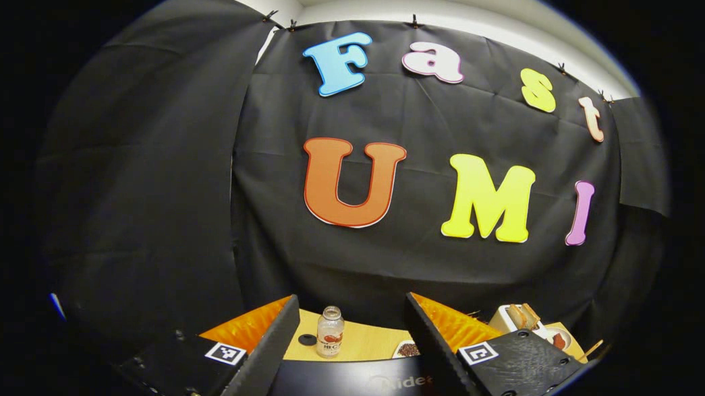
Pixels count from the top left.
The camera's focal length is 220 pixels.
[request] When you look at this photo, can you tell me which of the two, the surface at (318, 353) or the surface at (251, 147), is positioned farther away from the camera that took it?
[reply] The surface at (251, 147) is further.
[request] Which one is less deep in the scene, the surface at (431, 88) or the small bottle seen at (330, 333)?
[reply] the small bottle seen at (330, 333)
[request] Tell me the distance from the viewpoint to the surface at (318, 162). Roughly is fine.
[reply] Close to 691mm.
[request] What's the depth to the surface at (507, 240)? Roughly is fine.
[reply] I'd estimate 609mm.
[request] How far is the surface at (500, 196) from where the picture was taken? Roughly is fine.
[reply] 619mm, roughly.
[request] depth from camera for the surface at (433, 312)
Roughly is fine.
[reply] Depth: 108mm.
